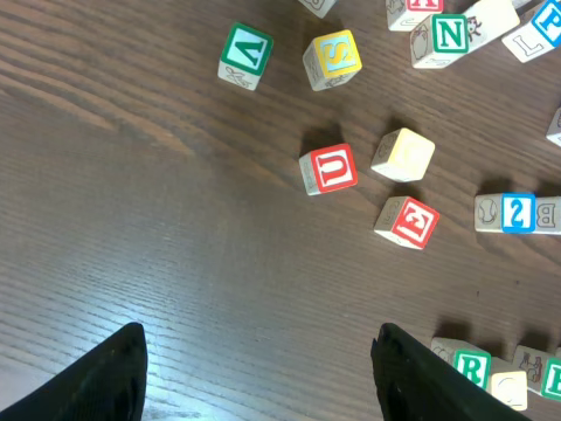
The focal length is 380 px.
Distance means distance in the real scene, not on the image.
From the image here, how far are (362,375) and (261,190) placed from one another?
0.17 meters

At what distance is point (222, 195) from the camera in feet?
0.93

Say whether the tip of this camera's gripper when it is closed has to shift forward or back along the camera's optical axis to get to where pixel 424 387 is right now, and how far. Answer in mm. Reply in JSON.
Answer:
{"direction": "back", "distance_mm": 25}

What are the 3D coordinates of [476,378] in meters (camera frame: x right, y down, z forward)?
(0.146, 0.125, 0.290)

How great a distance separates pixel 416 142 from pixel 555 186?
0.16 metres

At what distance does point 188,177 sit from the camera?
0.28m

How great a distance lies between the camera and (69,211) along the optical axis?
261mm

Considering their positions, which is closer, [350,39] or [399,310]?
[350,39]

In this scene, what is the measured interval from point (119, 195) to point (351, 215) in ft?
0.58

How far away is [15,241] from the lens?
0.832 ft

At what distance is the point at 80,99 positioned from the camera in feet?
0.87

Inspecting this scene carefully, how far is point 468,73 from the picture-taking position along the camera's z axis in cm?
32.8

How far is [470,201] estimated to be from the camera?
326 mm

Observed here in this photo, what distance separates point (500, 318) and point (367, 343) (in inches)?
4.74

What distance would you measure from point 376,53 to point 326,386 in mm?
268

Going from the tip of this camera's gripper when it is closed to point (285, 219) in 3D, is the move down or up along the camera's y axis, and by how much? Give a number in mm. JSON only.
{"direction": "up", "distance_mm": 27}

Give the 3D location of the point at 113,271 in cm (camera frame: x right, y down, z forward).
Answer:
(-12.1, 4.4, 26.7)

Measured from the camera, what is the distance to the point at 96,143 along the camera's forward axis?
26.6cm

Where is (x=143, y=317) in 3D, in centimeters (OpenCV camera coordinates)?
(-10.0, 7.8, 27.0)

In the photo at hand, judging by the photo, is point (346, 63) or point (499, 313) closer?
point (346, 63)

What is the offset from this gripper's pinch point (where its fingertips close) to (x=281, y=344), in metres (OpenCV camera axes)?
(0.007, 0.069, 0.196)

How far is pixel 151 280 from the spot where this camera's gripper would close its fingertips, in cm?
19.8

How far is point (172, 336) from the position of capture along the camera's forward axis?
0.28 metres

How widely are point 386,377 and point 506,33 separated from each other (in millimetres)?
349
